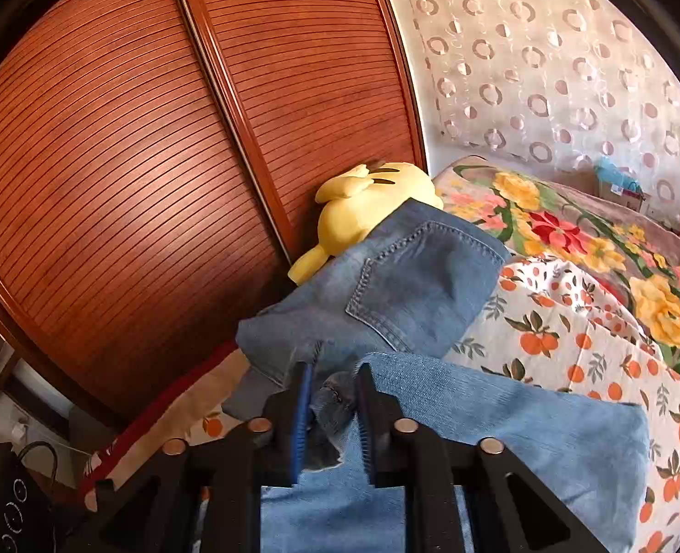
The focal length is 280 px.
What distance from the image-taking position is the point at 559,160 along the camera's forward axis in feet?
4.492

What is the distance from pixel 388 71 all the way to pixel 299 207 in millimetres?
535

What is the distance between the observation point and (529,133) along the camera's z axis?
1435 mm

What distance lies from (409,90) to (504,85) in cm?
114.9

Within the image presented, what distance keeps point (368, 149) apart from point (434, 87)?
4.918 feet

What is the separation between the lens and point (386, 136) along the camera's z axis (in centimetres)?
82.6

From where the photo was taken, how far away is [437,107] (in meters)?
1.813

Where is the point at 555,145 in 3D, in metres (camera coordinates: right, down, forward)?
(1.371, -0.872, 1.337)

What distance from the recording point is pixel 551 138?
133.0 cm

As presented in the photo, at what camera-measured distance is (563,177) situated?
141.3cm

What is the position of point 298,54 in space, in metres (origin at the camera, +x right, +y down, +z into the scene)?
(-0.091, -0.540, 0.546)

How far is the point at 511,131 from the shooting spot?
4.993 feet

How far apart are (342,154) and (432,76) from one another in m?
1.598

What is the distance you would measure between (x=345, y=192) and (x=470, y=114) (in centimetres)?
165.7

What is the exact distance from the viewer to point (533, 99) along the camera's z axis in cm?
126.0

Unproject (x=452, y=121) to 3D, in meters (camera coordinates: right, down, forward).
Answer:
(0.821, -1.150, 1.806)

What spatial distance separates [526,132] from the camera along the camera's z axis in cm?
144.8

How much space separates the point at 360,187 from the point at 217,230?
343mm
